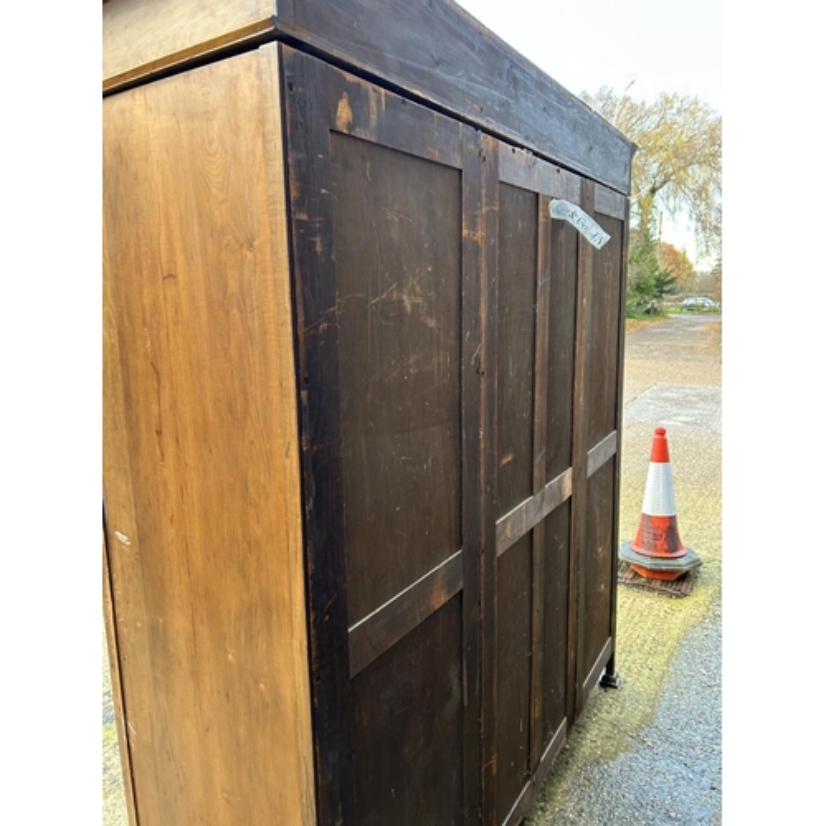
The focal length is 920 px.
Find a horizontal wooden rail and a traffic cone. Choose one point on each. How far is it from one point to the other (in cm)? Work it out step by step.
Horizontal wooden rail: at (403, 613), depth ≈ 206.7 cm
Traffic cone: at (659, 524), depth ≈ 435.9 cm
Offset in the image plane ≈ 119.8 cm
Depth offset = 435.9 - 206.7 = 229.2 cm
Distance = √(offset in the image plane² + depth offset²) = √(119.8² + 229.2²) = 258.6 cm
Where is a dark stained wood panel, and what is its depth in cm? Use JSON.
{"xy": [397, 365], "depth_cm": 201.2}
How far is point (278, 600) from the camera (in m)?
1.83
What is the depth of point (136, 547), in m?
2.09
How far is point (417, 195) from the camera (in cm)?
201.5
